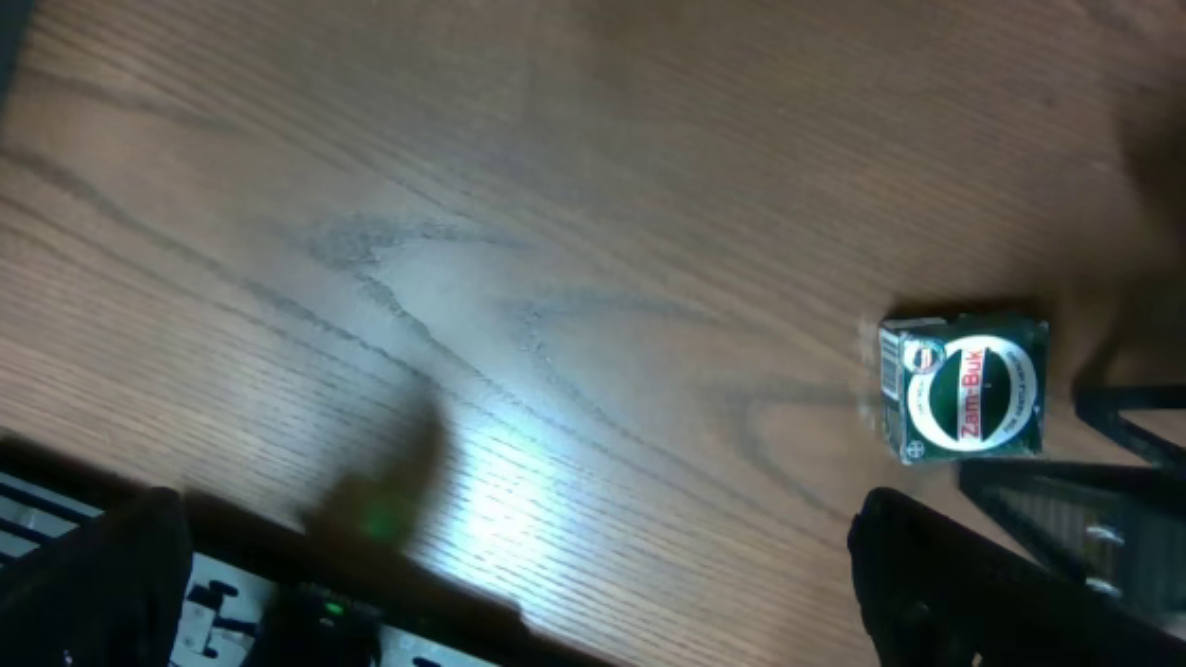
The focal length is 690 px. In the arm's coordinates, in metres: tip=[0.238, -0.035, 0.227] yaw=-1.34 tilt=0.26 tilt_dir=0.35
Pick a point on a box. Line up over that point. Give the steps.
Box: pixel (962, 363)
Spot straight below the gripper: (527, 260)
Gap right in the image ≈ 0.196 m
Gap up in the image ≈ -0.039 m
Image right, in the arm's axes = (cos(yaw), sin(yaw)) = (cos(-1.34), sin(-1.34)) = (0.229, -0.973)
Image up, in the arm's axes = (-sin(yaw), cos(yaw)) = (0.973, 0.229)
Move = gap right · image right + gap up · image up = 0.196 · (0.229, -0.973) + (-0.039) · (0.973, 0.229) = (0.007, -0.200) m
Goal = tip + move = (0.238, -0.035) + (0.007, -0.200) = (0.245, -0.235) m
Distance to move = √(0.007² + (-0.200)²) = 0.200 m
Already lined up (within 0.02 m)? 0.200 ≥ 0.02, so no
